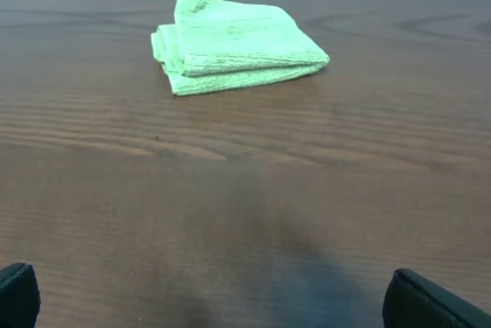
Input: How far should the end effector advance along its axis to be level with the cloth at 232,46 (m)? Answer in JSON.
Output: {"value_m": 0.310}
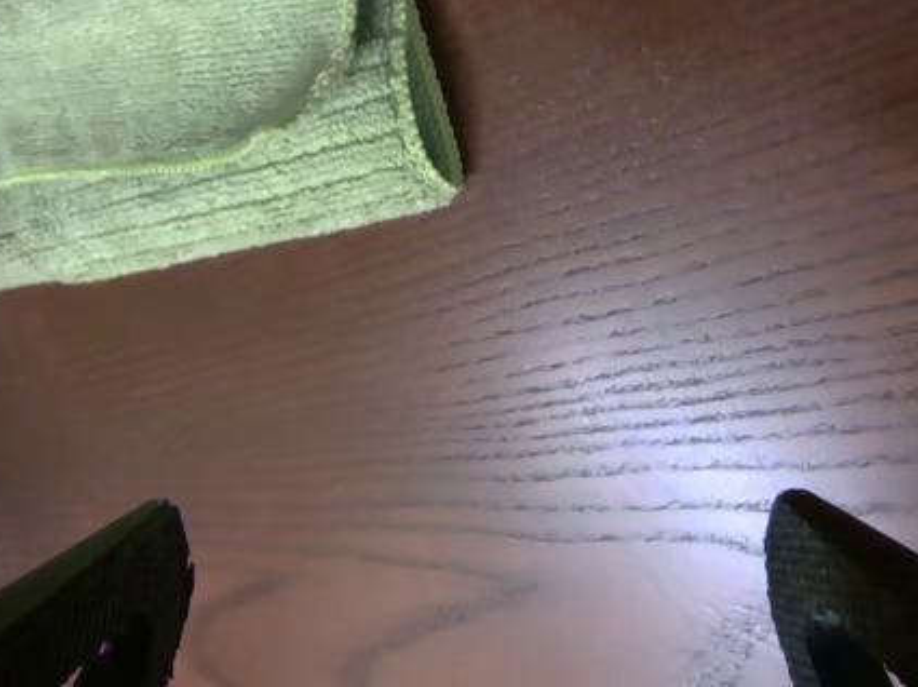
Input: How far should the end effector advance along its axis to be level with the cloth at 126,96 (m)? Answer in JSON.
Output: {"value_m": 0.128}
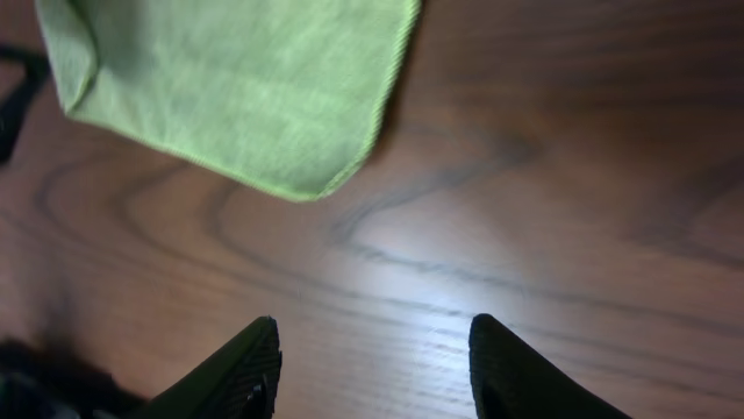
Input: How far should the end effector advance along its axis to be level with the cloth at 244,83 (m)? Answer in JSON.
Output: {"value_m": 0.149}
